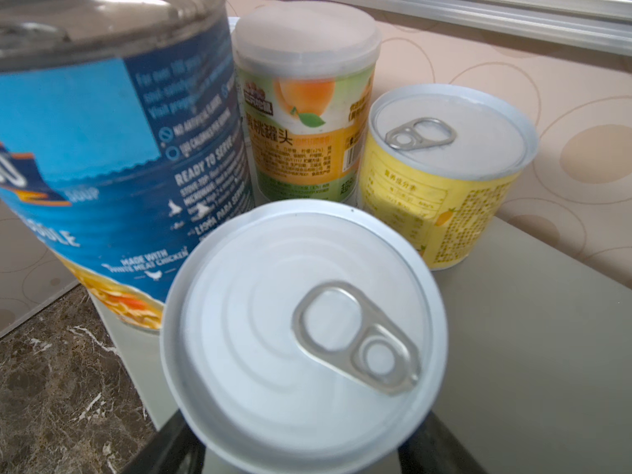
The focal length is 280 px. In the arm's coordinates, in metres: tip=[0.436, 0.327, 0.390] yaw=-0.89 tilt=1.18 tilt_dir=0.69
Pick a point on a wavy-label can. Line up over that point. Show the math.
Wavy-label can: pixel (301, 338)
Spot straight below the gripper: (300, 405)
Error right in the image ≈ 0.001 m
Error up in the image ≈ 0.006 m
Image right, in the arm's axes = (cos(yaw), sin(yaw)) = (cos(-0.89), sin(-0.89)) = (0.629, -0.777)
Image up, in the arm's axes = (-sin(yaw), cos(yaw)) = (0.777, 0.629)
Move = error right × image right + error up × image up = 0.001 × (0.629, -0.777) + 0.006 × (0.777, 0.629) = (0.005, 0.003) m
New position = tip + move = (0.436, 0.327) + (0.005, 0.003) = (0.441, 0.330) m
Distance to move = √(0.005² + 0.003²) = 0.006 m
Lined up already (within 0.02 m)? 0.006 < 0.02, so yes
